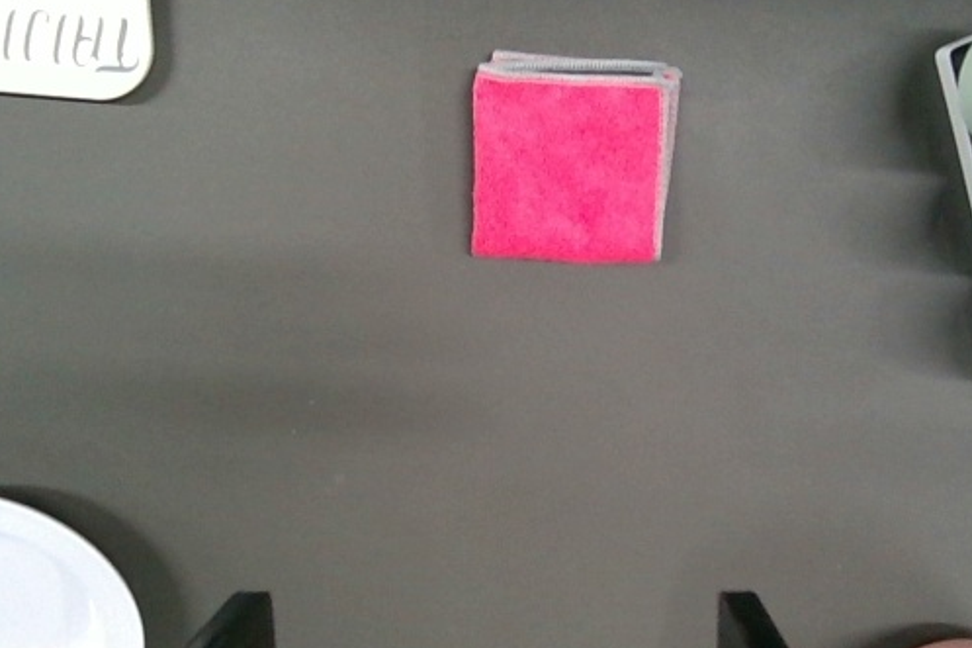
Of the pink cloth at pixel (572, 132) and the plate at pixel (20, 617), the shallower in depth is the pink cloth.
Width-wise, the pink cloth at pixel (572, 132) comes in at 12 centimeters.
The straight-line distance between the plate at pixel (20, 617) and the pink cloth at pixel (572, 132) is 54 centimeters.
